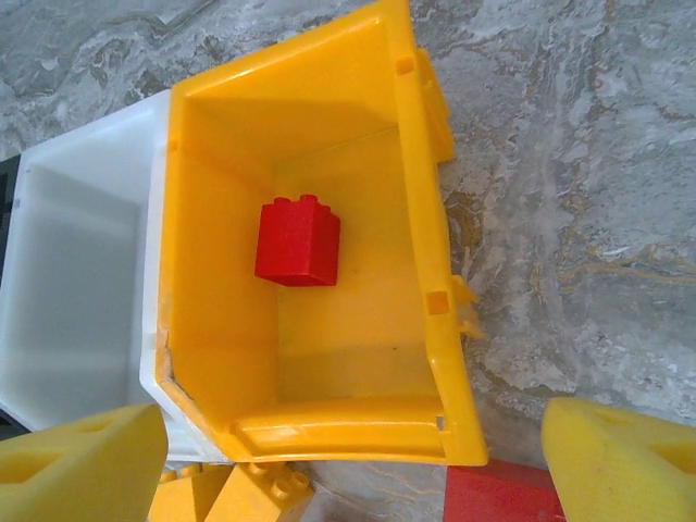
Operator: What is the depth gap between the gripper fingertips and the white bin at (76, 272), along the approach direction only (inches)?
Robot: About 6.5 in.
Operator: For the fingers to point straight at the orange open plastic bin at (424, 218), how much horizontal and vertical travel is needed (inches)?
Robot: Right 0.9 in, then up 1.0 in.
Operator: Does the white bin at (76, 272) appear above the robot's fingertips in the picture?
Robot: Yes.
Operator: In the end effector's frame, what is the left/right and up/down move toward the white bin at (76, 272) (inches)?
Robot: Left 6.7 in, then down 1.8 in.
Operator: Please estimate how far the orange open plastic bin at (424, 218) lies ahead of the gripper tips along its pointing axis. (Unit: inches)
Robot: About 2.5 in.
